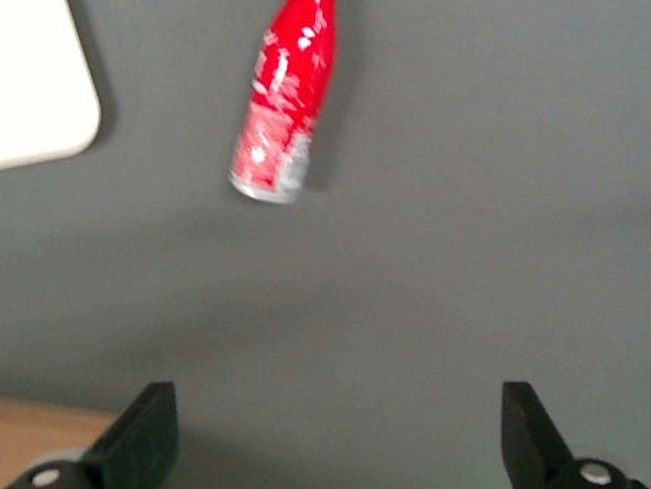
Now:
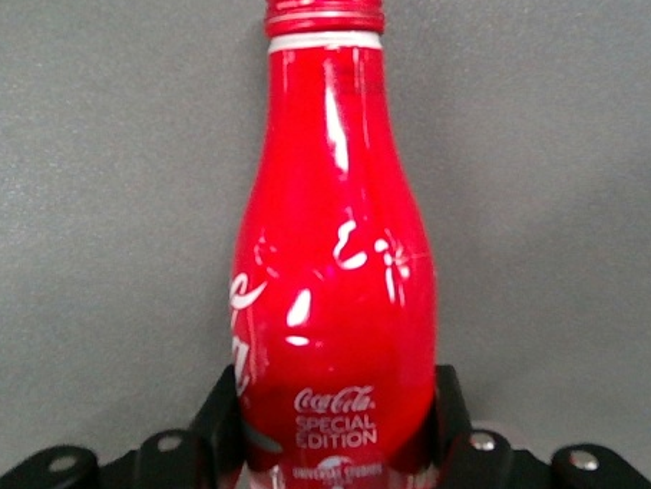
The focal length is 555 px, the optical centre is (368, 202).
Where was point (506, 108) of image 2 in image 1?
[384, 13]
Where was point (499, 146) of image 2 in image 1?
[376, 27]
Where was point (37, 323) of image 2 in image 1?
[184, 32]
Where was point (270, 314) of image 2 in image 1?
[274, 43]
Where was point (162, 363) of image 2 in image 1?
[225, 64]
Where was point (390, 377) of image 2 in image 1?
[304, 76]
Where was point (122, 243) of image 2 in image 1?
[226, 12]
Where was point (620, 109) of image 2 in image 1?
[427, 29]
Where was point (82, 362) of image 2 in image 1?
[196, 53]
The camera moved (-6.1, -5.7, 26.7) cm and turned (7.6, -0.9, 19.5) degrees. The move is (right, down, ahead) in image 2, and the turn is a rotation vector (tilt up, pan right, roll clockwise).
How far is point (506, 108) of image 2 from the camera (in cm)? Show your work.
In image 1: (384, 13)
Lens distortion: small
With the camera's turn undone = (384, 13) rotated by (-7.6, 0.9, -19.5) degrees = (342, 95)
Disparity in x = 342 - 506 = -164 px
Pixels from centre = 342 - 368 = -26 px
Depth = (focal length * move right - pixels from centre * move ahead) / disparity = (555 * (-6.1) - (-26) * 26.7) / (-164) = (-3385.5 - (-694.2)) / (-164) = -2691.3 / (-164) = 16.4 cm
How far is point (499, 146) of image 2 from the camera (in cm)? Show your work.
In image 1: (376, 27)
Lens distortion: small
With the camera's turn undone = (376, 27) rotated by (-7.6, 0.9, -19.5) degrees = (339, 109)
Disparity in x = 339 - 499 = -160 px
Pixels from centre = 339 - 368 = -29 px
Depth = (focal length * move right - pixels from centre * move ahead) / disparity = (555 * (-6.1) - (-29) * 26.7) / (-160) = (-3385.5 - (-774.3)) / (-160) = -2611.2 / (-160) = 16.3 cm
